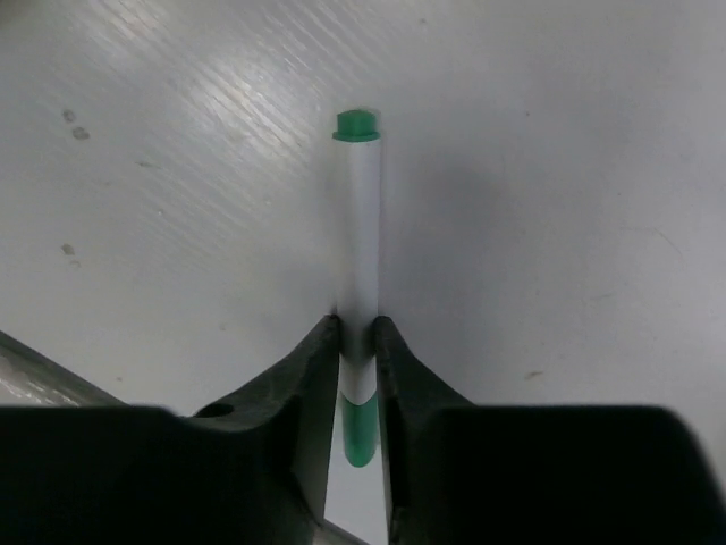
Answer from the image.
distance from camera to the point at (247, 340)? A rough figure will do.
15 centimetres
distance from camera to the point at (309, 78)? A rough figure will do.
12 centimetres
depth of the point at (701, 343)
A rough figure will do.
15 centimetres
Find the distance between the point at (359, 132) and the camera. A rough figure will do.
12 centimetres
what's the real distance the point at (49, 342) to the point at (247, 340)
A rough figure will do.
7 centimetres
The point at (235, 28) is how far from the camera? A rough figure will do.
12 centimetres
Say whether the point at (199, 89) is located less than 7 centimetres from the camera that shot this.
no
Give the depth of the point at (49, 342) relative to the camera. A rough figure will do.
16 centimetres
